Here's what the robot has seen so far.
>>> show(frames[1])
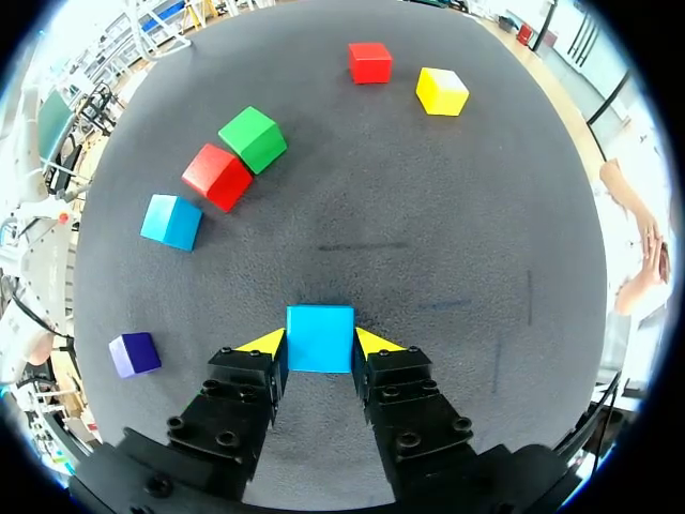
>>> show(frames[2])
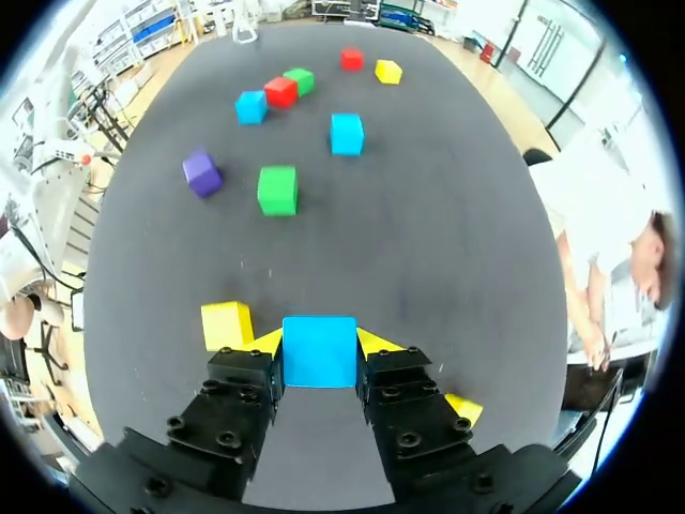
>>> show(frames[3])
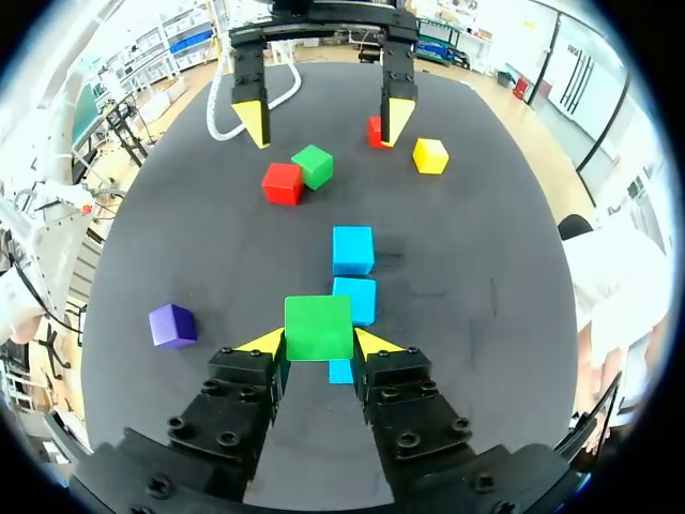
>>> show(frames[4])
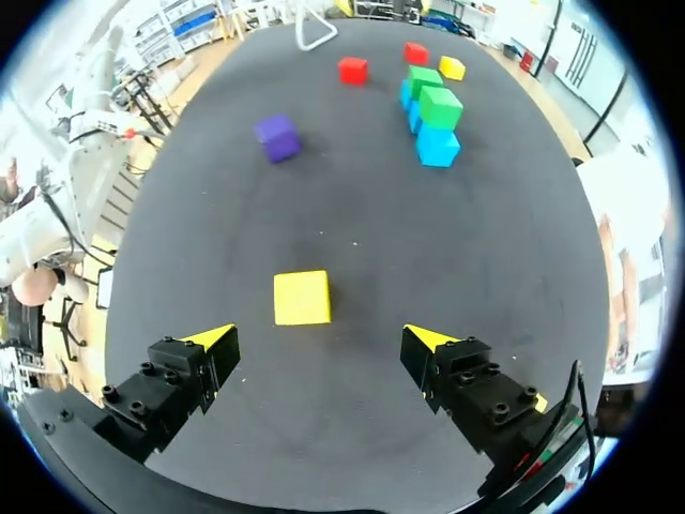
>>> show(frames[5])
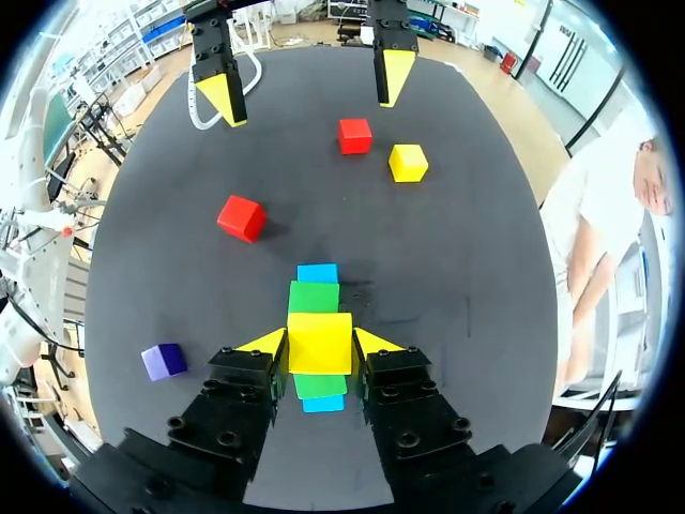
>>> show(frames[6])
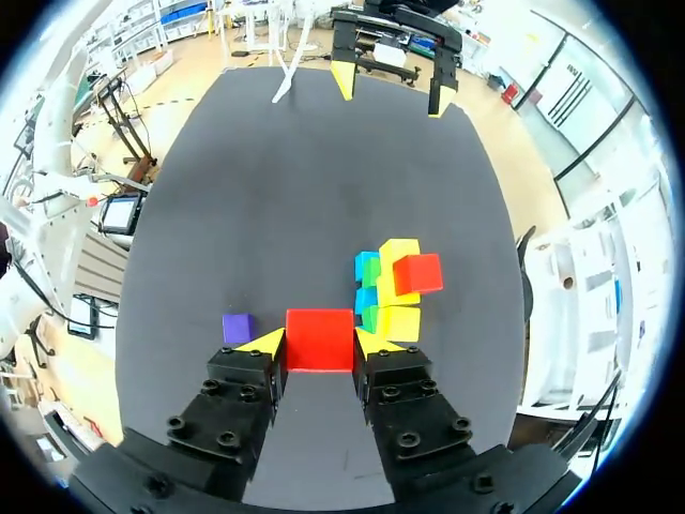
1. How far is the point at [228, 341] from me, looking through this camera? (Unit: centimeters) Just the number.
20.5
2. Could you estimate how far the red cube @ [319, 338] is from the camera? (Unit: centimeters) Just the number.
9.6
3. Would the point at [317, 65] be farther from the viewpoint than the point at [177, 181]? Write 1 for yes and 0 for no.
1
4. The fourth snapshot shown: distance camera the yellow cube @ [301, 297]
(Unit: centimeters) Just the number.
12.7
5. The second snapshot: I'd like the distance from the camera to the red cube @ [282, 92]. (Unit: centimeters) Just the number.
22.6
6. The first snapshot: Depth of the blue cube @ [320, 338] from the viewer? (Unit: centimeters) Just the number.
9.0
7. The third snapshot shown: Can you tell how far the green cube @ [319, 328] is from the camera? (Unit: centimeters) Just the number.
9.4
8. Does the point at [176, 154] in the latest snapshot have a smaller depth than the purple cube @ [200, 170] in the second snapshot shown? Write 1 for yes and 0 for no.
0
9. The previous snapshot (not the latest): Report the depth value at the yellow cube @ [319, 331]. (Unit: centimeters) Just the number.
9.8
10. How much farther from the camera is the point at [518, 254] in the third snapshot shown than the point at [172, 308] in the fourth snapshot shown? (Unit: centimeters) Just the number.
3.2
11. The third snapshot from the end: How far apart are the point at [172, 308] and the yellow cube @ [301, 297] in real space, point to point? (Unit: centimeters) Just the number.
12.8
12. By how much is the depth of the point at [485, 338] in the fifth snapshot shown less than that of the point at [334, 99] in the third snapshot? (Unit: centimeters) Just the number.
13.8
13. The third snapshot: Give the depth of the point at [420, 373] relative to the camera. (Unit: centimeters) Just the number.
6.4
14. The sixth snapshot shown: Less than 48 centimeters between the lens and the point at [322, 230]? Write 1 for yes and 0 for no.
1
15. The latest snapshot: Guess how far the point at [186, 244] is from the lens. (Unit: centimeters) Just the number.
26.1
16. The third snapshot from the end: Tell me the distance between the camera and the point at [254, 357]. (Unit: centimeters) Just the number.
14.5
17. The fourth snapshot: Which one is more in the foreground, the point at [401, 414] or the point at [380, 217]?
point at [401, 414]
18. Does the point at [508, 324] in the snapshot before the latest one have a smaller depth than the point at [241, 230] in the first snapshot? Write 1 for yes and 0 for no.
0
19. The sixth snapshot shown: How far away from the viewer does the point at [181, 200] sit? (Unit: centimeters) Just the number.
28.0
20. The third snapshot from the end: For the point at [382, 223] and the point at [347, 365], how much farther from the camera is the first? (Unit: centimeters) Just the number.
3.2
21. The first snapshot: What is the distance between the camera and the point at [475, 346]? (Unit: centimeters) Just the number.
11.1
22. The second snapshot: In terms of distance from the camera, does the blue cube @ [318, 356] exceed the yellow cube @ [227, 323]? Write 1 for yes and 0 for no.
0
